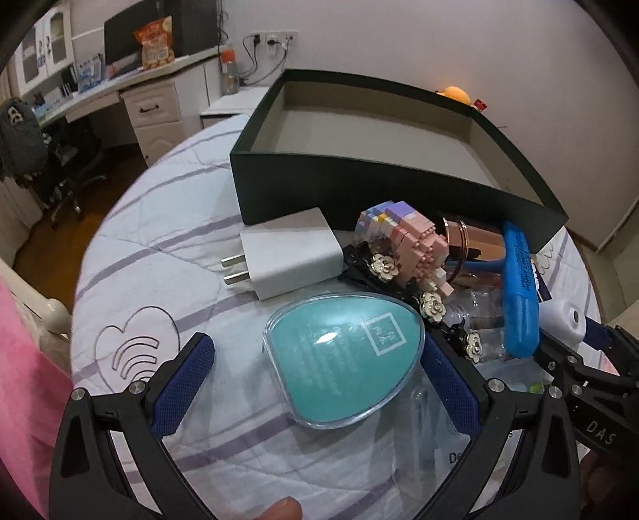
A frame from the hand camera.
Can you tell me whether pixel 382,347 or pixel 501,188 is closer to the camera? Pixel 382,347.
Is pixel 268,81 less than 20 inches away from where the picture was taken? No.
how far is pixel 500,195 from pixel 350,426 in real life About 6.4 inches.
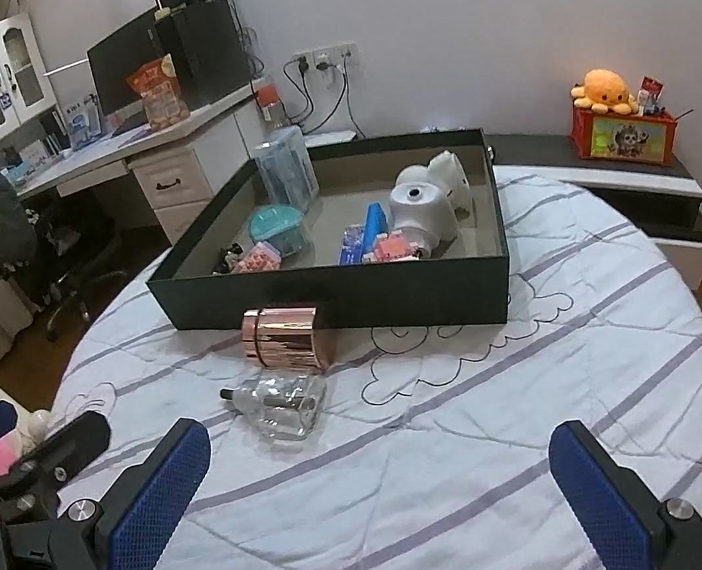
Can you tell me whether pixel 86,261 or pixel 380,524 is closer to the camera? Pixel 380,524.
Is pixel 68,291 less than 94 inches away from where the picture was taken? Yes.
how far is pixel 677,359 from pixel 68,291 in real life About 86.2 inches.
